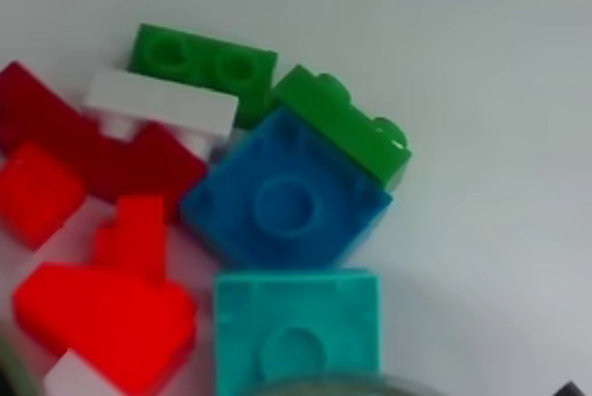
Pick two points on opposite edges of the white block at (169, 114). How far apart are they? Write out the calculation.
Real size ≈ 3.1 cm
Edges: (86, 95), (230, 129)
Apparent size = √((230 - 86)² + (129 - 95)²) = 148 px
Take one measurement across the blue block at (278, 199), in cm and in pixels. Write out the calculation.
Real size ≈ 3.2 cm
Edges: (232, 153), (340, 261)
Apparent size = √((340 - 232)² + (261 - 153)²) = 153 px
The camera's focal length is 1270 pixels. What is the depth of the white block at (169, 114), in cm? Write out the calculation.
Distance from the camera = focal length × real size / apparent size = 1270 × 3.1 / 148 = 26.6 cm
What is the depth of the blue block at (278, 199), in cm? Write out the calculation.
Distance from the camera = focal length × real size / apparent size = 1270 × 3.2 / 153 = 26.6 cm
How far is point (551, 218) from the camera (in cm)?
27.3
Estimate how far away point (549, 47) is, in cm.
29.3
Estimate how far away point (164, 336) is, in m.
0.243
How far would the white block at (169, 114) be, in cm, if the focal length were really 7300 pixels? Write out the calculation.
Distance from the camera = focal length × real size / apparent size = 7300 × 3.1 / 148 = 152.9 cm
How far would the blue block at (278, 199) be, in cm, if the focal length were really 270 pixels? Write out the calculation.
Distance from the camera = focal length × real size / apparent size = 270 × 3.2 / 153 = 5.6 cm
